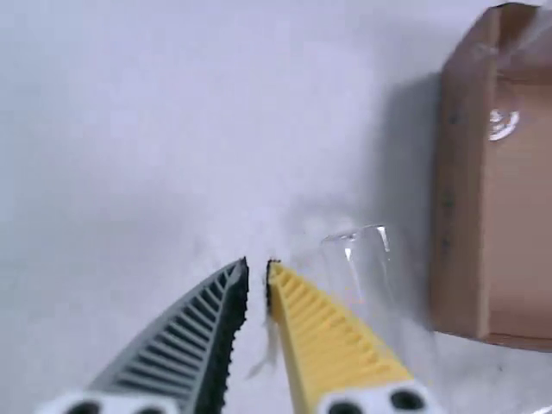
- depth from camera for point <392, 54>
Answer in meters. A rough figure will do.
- 0.22 m.
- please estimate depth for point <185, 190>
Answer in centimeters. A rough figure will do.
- 21 cm.
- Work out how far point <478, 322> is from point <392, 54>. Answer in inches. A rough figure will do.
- 6 in.
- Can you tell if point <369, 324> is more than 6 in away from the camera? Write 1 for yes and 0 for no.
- 1
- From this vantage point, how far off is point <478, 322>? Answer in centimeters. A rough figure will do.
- 16 cm.
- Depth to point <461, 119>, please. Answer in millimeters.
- 195 mm.
